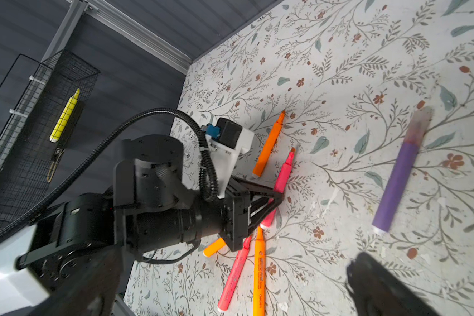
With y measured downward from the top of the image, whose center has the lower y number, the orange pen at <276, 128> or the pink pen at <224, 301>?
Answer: The orange pen.
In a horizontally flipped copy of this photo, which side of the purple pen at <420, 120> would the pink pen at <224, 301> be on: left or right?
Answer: Right.
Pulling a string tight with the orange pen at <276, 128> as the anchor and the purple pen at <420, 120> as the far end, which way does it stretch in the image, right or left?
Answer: Right.
